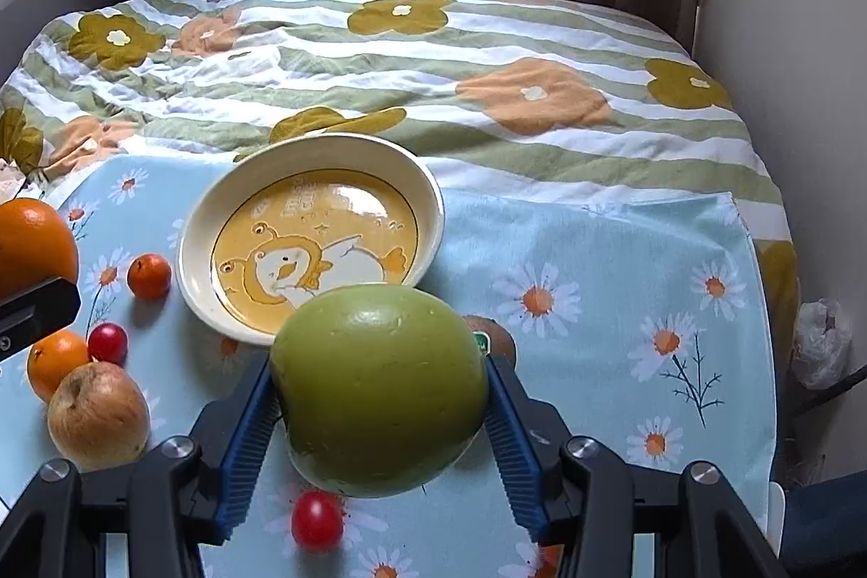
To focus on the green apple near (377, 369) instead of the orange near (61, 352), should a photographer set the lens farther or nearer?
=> Nearer
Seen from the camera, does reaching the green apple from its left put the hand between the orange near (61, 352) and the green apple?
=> Yes
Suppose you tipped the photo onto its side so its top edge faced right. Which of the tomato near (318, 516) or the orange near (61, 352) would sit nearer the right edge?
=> The orange
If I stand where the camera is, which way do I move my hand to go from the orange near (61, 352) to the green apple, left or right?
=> Right
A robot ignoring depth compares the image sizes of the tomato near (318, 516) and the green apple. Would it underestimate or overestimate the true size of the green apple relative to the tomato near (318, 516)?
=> Overestimate
